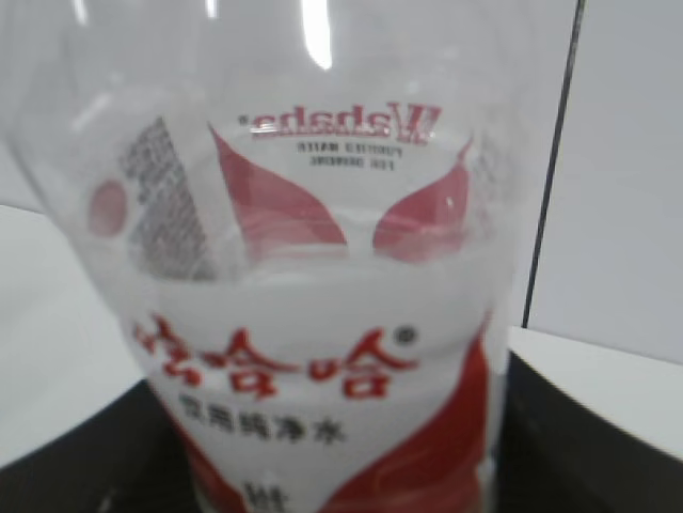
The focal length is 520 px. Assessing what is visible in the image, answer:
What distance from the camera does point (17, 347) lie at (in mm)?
372

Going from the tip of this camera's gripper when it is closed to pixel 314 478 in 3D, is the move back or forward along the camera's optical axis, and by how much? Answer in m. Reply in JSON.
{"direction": "back", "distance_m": 0.052}

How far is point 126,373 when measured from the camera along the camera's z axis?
0.345m

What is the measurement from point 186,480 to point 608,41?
27.6cm

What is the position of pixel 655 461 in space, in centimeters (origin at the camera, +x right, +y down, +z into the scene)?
(3.8, 2.8, 6.5)

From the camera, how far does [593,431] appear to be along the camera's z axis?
73 millimetres

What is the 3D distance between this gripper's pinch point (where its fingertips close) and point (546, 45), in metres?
0.230

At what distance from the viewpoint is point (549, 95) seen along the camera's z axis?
291 mm

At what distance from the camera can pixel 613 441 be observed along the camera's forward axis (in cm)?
7.0

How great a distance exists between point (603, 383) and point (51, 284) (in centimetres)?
42.5

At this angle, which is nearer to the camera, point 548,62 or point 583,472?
point 583,472

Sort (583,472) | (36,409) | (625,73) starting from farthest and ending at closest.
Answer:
(36,409)
(625,73)
(583,472)

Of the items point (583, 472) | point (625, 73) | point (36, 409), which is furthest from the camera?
point (36, 409)

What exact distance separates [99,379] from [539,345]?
29.1 centimetres

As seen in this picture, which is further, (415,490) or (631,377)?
(631,377)

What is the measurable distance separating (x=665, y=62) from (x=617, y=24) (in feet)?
0.099

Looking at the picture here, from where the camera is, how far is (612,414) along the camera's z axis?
30.7 cm

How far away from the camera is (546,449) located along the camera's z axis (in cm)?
6.8

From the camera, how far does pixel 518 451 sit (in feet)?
0.241

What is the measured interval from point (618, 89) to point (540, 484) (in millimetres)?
262

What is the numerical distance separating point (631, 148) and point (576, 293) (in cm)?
10.2

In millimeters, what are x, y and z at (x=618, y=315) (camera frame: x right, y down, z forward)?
(176, 50, 338)

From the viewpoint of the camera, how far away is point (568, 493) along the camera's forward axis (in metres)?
0.058

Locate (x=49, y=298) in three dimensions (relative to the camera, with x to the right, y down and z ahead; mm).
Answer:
(-237, 49, 426)

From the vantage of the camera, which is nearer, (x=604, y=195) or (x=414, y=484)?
(x=414, y=484)

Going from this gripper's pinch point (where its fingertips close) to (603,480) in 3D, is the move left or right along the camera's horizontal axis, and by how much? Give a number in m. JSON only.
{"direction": "right", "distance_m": 0.031}

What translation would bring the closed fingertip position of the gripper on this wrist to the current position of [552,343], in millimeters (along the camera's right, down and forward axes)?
(143, 47, 238)
